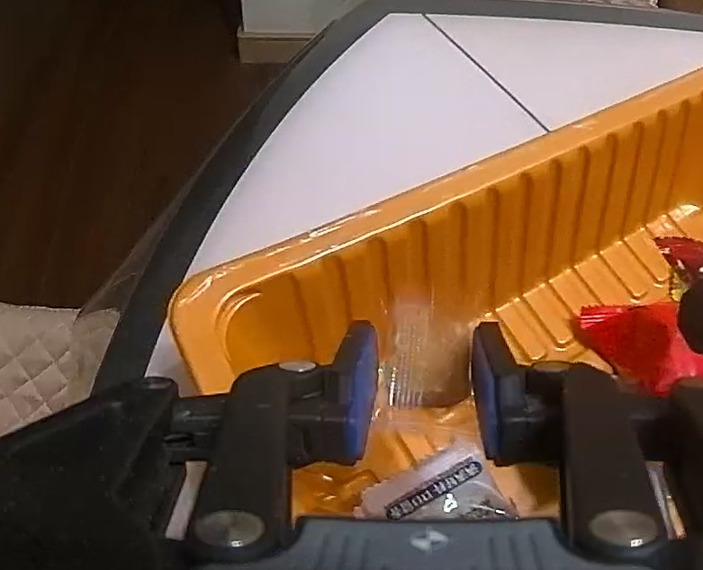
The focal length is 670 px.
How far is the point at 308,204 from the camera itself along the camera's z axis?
1.002 ft

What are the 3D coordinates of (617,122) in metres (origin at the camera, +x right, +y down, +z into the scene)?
(0.104, -0.062, 0.243)

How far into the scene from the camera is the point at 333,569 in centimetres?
6.1

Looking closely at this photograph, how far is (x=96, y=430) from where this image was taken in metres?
0.087

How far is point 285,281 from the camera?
0.210 metres

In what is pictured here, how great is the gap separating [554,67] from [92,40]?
140.8 centimetres

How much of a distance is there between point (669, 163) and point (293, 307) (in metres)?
0.181

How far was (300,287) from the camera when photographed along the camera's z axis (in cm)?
21.3

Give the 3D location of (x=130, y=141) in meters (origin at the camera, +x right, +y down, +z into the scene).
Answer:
(-0.455, -0.277, 1.292)

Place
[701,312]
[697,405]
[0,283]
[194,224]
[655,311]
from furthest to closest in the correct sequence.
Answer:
[0,283] → [194,224] → [655,311] → [701,312] → [697,405]

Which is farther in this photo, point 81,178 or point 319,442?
point 81,178

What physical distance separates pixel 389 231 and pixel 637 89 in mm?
227

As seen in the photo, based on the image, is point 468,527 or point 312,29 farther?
point 312,29

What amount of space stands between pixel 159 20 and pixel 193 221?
1397 millimetres

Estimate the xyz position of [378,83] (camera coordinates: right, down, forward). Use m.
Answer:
(0.014, -0.108, 0.349)

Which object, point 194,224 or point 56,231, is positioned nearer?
point 194,224

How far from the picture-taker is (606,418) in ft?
0.286

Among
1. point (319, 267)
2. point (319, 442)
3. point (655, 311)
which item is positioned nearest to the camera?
point (319, 442)

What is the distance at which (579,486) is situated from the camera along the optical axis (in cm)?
7.1

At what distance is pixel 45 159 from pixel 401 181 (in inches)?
46.35

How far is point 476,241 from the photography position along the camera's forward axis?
0.239 metres

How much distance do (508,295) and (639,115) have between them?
0.302 feet

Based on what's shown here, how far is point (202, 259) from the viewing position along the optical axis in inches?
11.38
